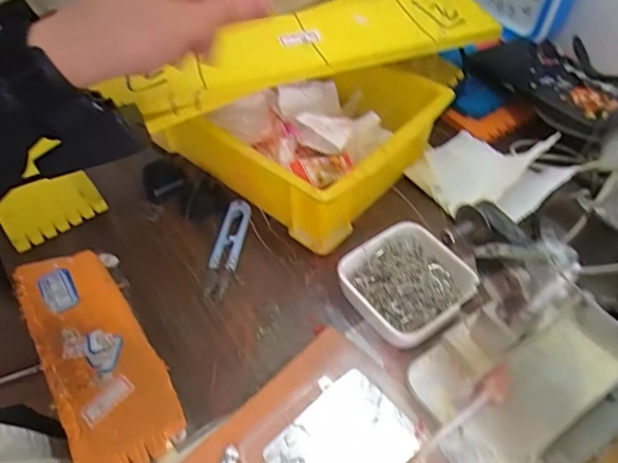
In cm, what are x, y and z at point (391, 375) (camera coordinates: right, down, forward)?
(5.6, 9.9, 34.7)

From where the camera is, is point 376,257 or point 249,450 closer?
point 249,450

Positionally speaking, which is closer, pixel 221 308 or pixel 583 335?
pixel 583 335

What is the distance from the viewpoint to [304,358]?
1.173 ft

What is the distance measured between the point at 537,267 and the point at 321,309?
18.7 centimetres

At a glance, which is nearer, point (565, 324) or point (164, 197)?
point (565, 324)

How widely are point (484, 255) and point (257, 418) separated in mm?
178

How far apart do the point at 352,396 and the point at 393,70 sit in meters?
0.278

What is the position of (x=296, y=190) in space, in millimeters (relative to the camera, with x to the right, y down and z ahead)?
(-9, -31, 379)

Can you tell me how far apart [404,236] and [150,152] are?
0.236 metres

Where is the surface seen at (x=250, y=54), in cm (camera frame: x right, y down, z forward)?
(-4.9, -14.9, 42.8)

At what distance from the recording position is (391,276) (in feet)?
1.229

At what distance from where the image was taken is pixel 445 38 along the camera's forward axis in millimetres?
436

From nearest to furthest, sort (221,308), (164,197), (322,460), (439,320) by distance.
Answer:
1. (322,460)
2. (439,320)
3. (221,308)
4. (164,197)

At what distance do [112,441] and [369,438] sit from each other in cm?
15.9

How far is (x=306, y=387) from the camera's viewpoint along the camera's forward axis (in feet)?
1.124

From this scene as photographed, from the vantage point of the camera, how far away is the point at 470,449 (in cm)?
29.8

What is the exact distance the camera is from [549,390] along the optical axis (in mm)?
327

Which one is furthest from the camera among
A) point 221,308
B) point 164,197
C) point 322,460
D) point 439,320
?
point 164,197

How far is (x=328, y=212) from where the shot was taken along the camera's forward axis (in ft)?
1.251

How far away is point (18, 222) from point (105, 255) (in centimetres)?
8.9

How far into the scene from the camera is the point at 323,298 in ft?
1.285

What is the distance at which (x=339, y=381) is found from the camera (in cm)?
34.5
